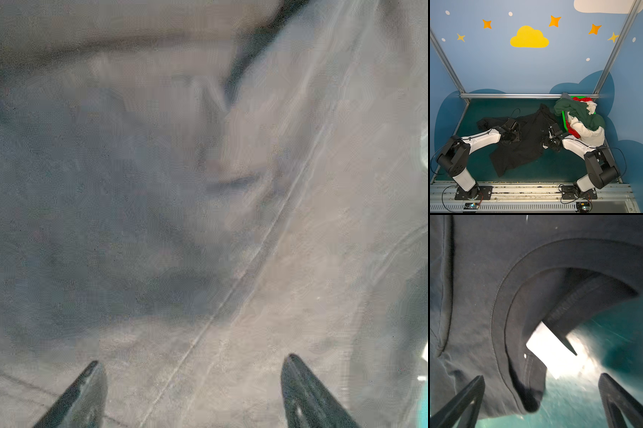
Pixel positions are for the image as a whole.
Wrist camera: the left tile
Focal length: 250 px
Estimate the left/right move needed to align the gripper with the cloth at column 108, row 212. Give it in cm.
left: 3.8
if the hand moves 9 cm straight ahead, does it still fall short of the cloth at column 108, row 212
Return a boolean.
false
